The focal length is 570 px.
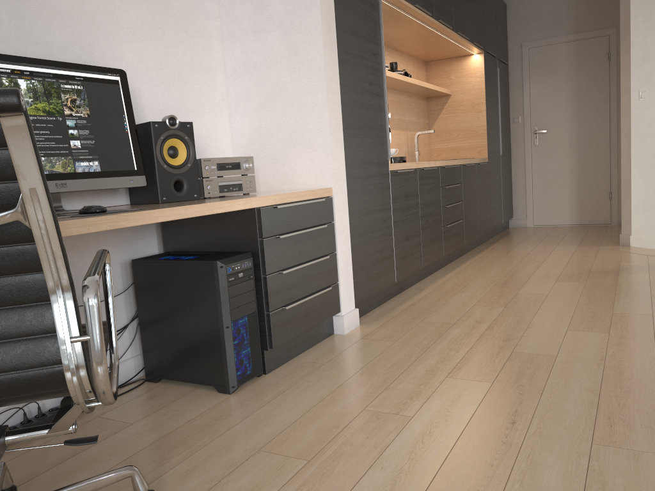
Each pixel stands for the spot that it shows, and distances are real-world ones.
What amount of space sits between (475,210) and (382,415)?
3.68 m

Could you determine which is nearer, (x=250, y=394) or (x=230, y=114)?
(x=250, y=394)

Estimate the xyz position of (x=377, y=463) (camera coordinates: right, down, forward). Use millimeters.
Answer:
(142, 617, 1607)

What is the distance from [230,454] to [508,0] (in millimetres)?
6382

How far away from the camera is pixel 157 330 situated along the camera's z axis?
233 cm

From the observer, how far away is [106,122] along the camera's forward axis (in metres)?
2.14

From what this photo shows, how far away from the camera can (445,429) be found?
1.78 meters

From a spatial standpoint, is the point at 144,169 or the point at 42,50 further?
the point at 144,169

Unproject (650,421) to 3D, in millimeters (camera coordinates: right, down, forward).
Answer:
(987, 538, 1731)

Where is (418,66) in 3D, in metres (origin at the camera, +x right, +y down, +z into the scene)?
(0.91, -1.79, 5.66)

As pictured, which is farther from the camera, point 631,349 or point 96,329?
point 631,349

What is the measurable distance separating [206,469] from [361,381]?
77cm

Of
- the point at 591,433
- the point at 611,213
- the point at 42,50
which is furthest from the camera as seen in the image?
the point at 611,213

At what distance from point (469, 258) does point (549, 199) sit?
2.32 m

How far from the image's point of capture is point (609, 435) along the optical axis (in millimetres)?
1667

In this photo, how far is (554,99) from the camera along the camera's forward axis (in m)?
6.46

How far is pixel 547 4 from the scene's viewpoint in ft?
20.8

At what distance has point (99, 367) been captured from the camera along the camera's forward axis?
1047 millimetres

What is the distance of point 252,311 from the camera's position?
7.49 feet

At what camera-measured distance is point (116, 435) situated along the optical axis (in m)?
1.91

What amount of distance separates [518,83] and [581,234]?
1.97 meters

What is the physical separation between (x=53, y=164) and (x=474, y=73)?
4.64m

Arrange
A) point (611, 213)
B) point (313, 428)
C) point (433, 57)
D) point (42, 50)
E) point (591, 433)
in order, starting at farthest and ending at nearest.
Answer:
point (611, 213), point (433, 57), point (42, 50), point (313, 428), point (591, 433)
